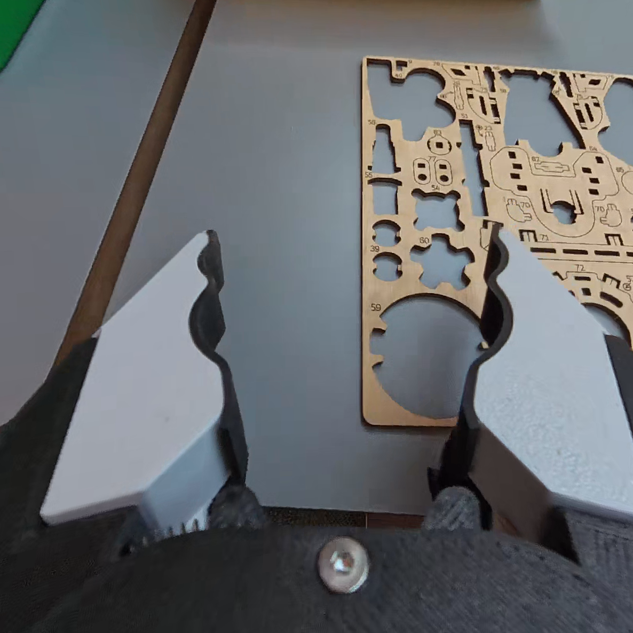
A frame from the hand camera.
Input: How far away from the viewer does the laser-cut wooden parts sheet at (565, 224) sit (millimeters)? Leave out the unit.
Output: 171
Input: What depth would a depth sensor at the camera report for the surface at (319, 245) (millimeters)? Leave out the unit.
Output: 168
Input: In terms of distance to the camera, which is greater: the surface at (176, 446) or the surface at (362, 101)?
Output: surface at (362, 101)
Input: What is the depth value of the surface at (558, 357) (millimeters)? Leave out the unit.
Output: 80
Input: What's the range from the camera to the surface at (600, 476) (millimeters)? Leave out the unit.
Output: 62
Input: Looking at this photo, is the surface at (587, 39) or the surface at (149, 252) farther from where the picture was taken?
Output: surface at (587, 39)
